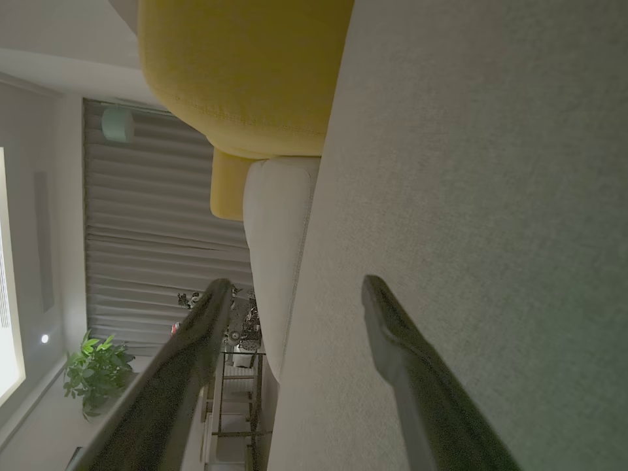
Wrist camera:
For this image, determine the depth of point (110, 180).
3.5 metres

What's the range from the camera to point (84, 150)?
3.3 metres

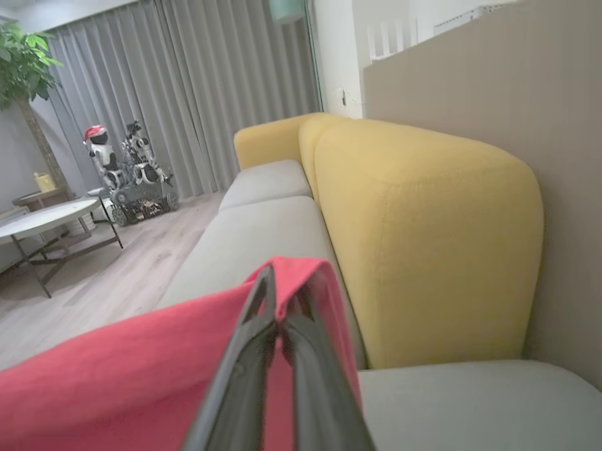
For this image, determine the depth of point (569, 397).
0.4 metres

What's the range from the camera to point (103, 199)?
3.2 metres

